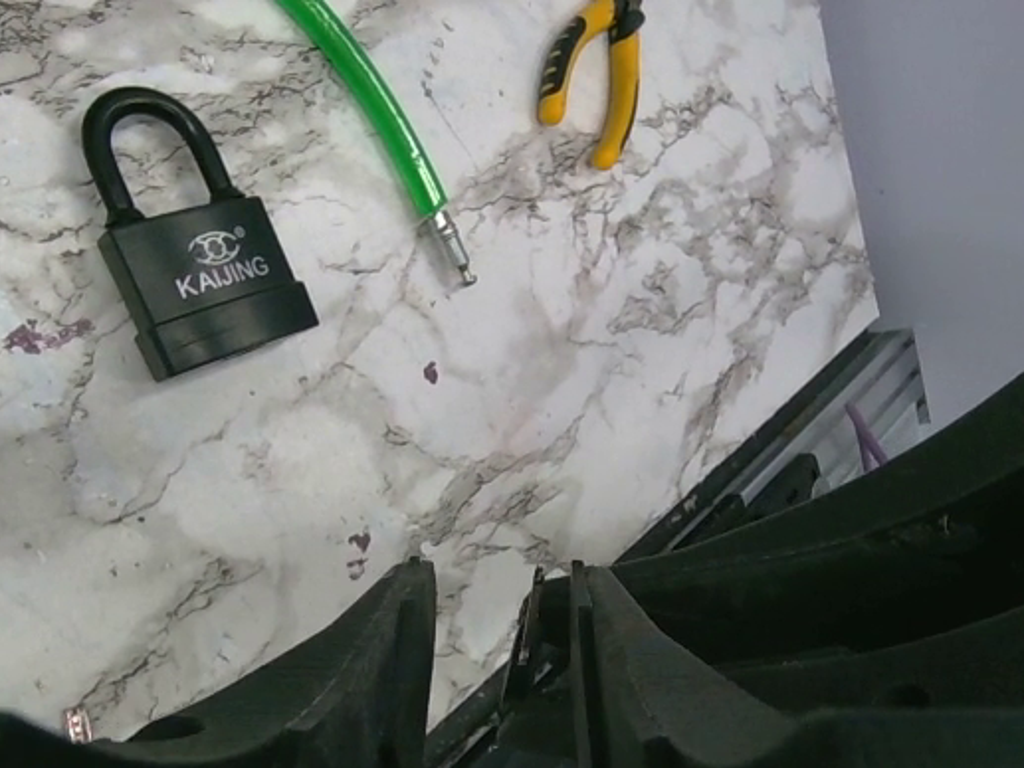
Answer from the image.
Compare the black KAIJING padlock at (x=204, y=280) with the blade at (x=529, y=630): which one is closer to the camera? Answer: The blade
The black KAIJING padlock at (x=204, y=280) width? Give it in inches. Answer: ~1.9in
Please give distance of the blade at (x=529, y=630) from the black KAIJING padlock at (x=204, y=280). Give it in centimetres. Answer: ~15.9cm
